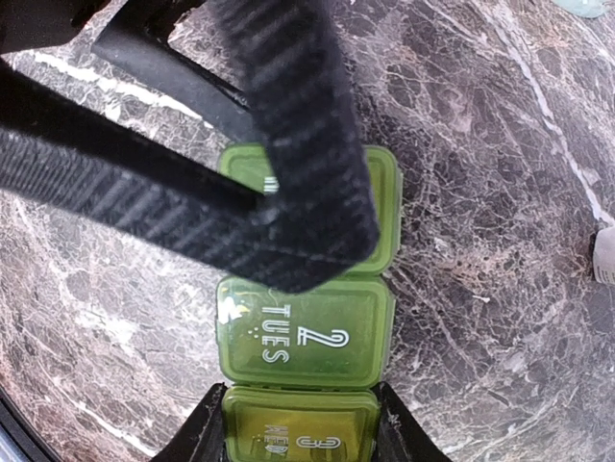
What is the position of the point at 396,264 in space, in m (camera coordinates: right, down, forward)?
(0.038, 0.013, 0.124)

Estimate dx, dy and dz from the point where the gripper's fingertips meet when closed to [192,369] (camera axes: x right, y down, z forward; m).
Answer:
(-0.048, 0.009, 0.040)

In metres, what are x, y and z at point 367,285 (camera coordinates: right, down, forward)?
(0.015, 0.012, 0.070)

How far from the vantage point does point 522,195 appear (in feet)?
0.388

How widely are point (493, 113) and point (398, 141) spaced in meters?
0.047

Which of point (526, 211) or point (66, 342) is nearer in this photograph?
point (526, 211)

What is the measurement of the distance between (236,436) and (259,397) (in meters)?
0.011

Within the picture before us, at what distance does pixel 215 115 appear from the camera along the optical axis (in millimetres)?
88

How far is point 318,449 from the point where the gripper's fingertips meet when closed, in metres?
0.023

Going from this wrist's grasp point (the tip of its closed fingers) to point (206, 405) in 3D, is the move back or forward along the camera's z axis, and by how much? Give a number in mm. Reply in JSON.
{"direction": "back", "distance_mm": 21}

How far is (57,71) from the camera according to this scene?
13.5 cm

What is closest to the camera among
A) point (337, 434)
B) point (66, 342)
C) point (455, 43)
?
point (337, 434)

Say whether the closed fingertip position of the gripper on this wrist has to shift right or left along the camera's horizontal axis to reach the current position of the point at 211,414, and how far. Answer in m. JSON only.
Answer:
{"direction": "left", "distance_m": 0.021}

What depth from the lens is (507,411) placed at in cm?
12.1

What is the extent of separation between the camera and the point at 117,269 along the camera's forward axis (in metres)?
0.135

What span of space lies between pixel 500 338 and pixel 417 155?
8.7cm

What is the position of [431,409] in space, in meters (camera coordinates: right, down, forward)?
(0.060, 0.080, 0.125)

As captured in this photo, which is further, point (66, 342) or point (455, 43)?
point (66, 342)

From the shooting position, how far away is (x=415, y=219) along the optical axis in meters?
0.123

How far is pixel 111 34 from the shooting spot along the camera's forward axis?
0.247ft

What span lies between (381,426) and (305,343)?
28mm

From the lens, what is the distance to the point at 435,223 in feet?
0.402

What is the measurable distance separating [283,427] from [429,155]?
0.108 m

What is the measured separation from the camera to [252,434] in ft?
0.237

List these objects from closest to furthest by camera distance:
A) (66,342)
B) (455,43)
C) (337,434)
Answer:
(337,434) < (455,43) < (66,342)

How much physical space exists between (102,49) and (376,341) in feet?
0.366

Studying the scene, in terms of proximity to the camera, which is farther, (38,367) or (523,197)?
(38,367)
